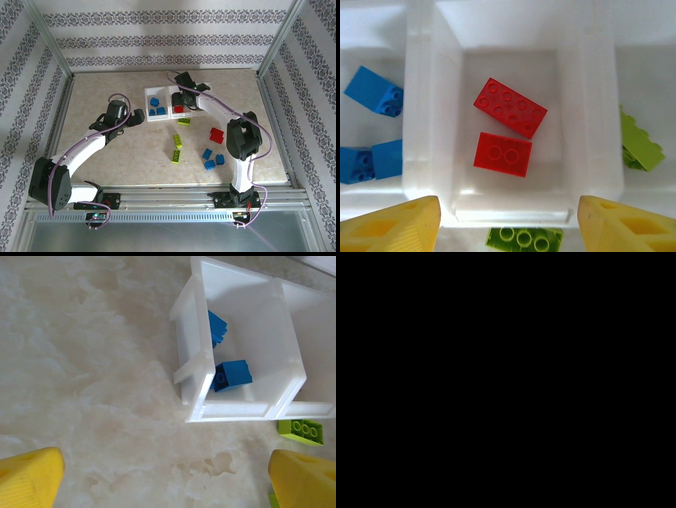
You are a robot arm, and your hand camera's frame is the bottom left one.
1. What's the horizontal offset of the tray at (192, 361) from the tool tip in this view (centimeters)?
Maybe 2.7 cm to the right.
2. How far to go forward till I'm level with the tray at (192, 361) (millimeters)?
Approx. 137 mm.
